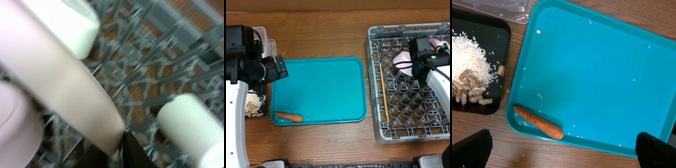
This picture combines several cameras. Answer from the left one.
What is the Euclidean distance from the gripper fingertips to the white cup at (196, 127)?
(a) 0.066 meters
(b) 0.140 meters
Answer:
b
